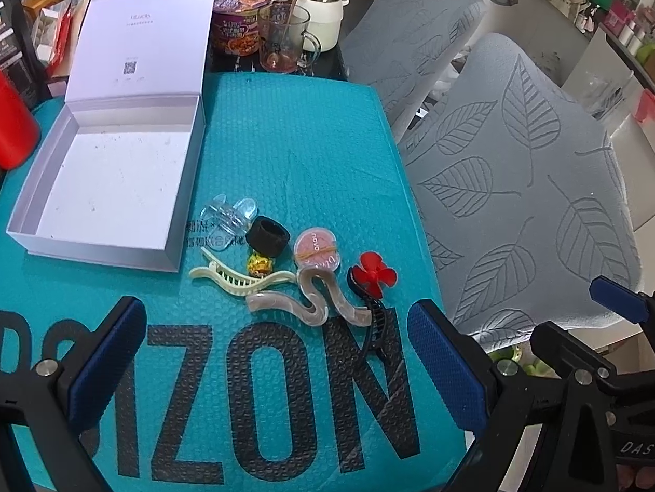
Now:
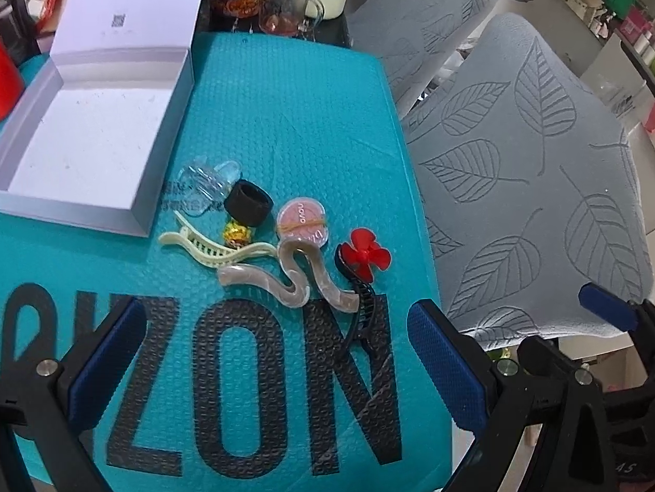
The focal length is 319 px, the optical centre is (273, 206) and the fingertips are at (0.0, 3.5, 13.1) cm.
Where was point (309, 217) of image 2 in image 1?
[322, 245]
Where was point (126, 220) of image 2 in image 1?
[158, 258]
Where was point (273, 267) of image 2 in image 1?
[293, 292]
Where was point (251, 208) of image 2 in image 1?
[271, 241]
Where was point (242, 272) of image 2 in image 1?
[267, 298]
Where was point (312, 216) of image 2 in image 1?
[324, 243]
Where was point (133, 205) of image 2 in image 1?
[165, 245]
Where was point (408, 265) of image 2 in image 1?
[412, 280]
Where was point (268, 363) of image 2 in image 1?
[295, 376]
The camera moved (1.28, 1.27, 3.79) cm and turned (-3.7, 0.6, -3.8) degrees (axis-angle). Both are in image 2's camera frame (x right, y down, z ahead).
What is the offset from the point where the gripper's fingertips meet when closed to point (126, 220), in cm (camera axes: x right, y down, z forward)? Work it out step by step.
Same point in image 1: (158, 258)
Lens distortion: too large to triangulate
Estimated depth ≈ 26.9 cm
Right of the camera ≈ -13.4 cm
Down from the camera ≈ 1.2 cm
From the fingertips = (right, down, depth) - fingertips = (-13.4, 1.2, 26.9) - (0.0, 3.5, 13.1) = (-13.4, -2.3, 13.8) cm
Is that point where the fingertips would close? no
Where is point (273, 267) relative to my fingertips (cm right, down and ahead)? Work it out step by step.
Same point in image 1: (293, 292)
Lens distortion: too large to triangulate
Estimated depth ≈ 30.0 cm
Right of the camera = (x - centre x) × depth / focal length = (273 - 273) × 30.0 / 319 = 0.0 cm
Down from the camera = (y - centre y) × depth / focal length = (267 - 206) × 30.0 / 319 = 5.7 cm
From the fingertips = (right, down, depth) - fingertips = (0.0, 5.7, 30.0) - (0.0, 3.5, 13.1) = (0.0, 2.2, 16.9) cm
Is that point where the fingertips would close? no
